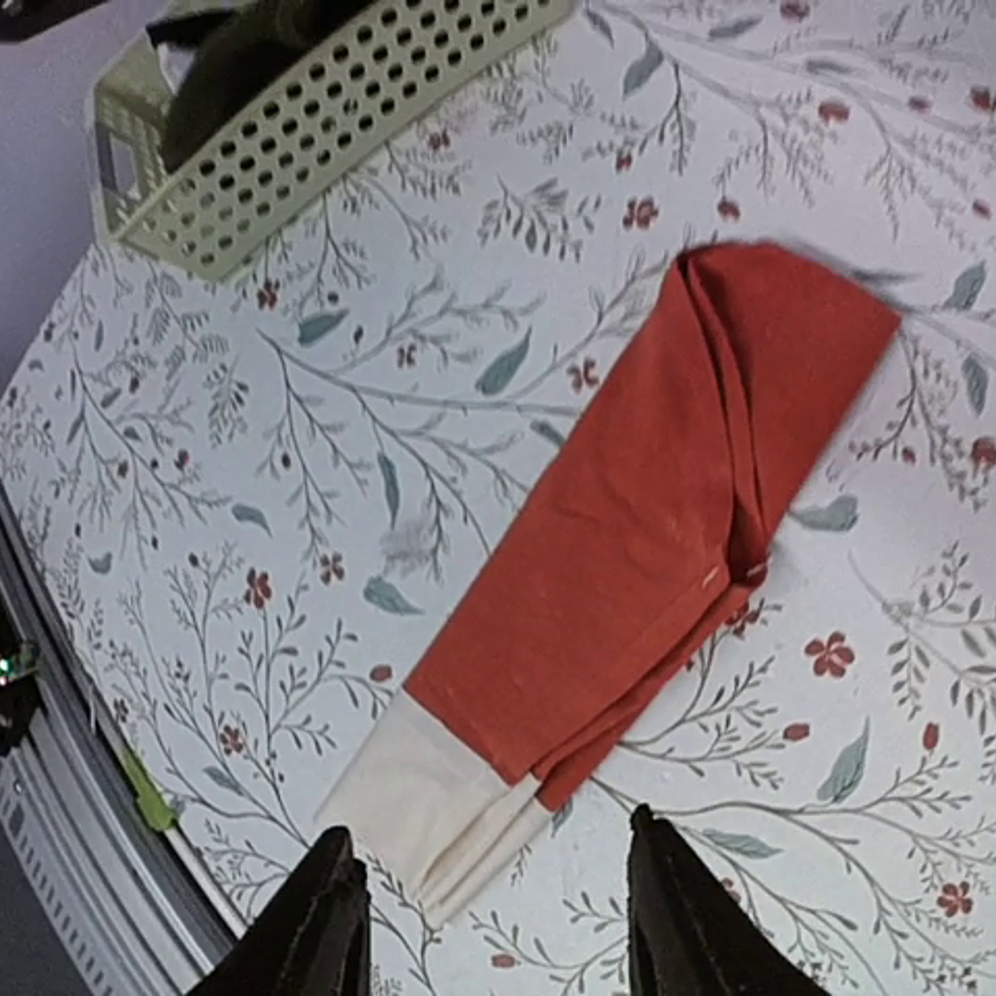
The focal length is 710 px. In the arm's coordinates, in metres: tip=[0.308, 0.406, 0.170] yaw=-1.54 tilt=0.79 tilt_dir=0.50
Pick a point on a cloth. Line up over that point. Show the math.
Cloth: at (638, 540)
Spot straight below the gripper: (685, 737)
Error right in the image: about -0.011 m
Error up in the image: about 0.071 m
Image right, in the arm's axes = (cos(yaw), sin(yaw)) = (cos(-1.54), sin(-1.54)) = (0.031, -1.000)
Image up, in the arm's axes = (-sin(yaw), cos(yaw)) = (1.000, 0.031)
Move = error right * image right + error up * image up = -0.011 * (0.031, -1.000) + 0.071 * (1.000, 0.031) = (0.071, 0.013) m
Target = tip + move = (0.308, 0.406) + (0.071, 0.013) = (0.379, 0.419) m
Length of the move = sqrt(0.071^2 + 0.013^2) = 0.072 m
Lined up already (within 0.02 m)? 0.072 >= 0.02, so no
